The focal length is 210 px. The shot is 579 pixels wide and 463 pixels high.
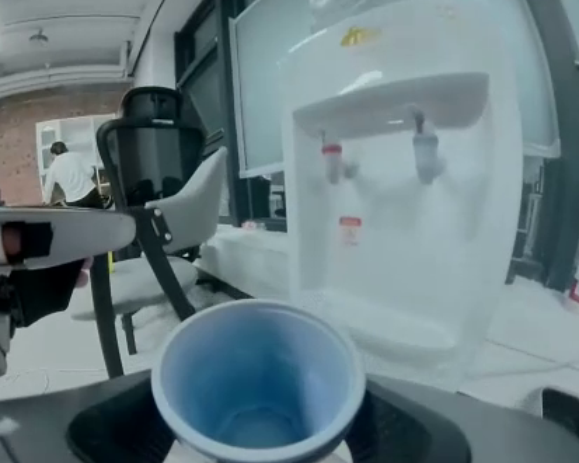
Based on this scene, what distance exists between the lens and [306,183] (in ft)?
1.083

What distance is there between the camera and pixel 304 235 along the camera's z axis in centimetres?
34.3

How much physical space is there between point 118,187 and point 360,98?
0.924m

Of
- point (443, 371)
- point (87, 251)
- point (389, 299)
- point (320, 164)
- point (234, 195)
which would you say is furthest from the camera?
point (234, 195)

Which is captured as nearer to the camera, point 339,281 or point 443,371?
point 443,371

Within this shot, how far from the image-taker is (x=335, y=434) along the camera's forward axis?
0.047 metres

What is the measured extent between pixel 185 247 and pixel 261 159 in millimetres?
1057

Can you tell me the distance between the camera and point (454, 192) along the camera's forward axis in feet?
0.692

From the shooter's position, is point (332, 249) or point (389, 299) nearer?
point (389, 299)

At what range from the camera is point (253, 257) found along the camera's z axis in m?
0.985

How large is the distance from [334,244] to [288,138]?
0.178m

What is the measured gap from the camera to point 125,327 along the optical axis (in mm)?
678

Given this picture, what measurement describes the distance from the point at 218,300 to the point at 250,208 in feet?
2.286

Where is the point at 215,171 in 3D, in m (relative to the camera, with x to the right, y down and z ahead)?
(-0.188, -0.159, 0.530)

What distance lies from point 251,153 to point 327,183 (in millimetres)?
1224

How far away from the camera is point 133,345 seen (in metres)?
0.692

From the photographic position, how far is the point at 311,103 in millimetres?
275

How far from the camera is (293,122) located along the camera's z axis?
0.308 metres

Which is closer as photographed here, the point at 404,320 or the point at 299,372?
the point at 299,372

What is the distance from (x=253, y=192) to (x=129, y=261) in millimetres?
1024

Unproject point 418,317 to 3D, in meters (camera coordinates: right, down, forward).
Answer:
(0.175, 0.108, 0.248)

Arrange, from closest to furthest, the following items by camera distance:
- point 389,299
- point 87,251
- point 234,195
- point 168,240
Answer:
point 87,251
point 389,299
point 168,240
point 234,195

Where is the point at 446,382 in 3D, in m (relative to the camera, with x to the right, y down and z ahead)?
(0.207, 0.178, 0.197)
